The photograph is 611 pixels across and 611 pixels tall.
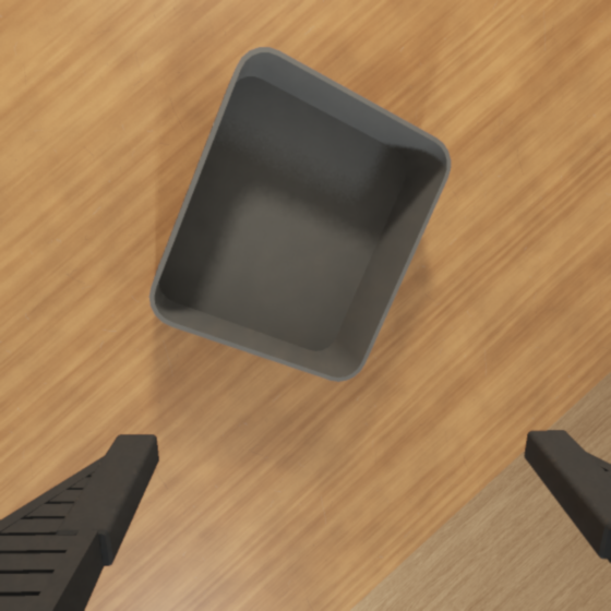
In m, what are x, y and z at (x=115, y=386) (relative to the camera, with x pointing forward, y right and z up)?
(0.428, -0.167, -0.071)

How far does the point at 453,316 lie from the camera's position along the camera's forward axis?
0.496m

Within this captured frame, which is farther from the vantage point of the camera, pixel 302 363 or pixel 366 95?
pixel 366 95

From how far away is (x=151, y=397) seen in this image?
1.438 ft

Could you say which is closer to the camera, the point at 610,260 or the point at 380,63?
the point at 380,63

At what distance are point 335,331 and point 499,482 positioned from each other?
51.00 inches

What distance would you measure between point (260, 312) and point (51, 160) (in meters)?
0.206

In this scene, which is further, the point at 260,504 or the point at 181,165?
the point at 260,504

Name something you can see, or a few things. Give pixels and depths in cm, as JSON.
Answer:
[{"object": "bin", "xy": [298, 219], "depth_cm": 43.2}]

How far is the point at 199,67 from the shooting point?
1.278 feet

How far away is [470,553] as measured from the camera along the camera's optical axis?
1.539m

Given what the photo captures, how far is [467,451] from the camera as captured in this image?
0.537m

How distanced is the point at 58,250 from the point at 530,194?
0.440 metres

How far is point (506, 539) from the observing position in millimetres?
1562

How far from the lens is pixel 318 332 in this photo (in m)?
0.460

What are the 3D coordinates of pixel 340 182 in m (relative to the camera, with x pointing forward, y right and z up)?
(0.435, 0.032, 0.109)

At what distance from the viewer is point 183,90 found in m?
0.390

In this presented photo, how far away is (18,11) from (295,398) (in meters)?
0.382
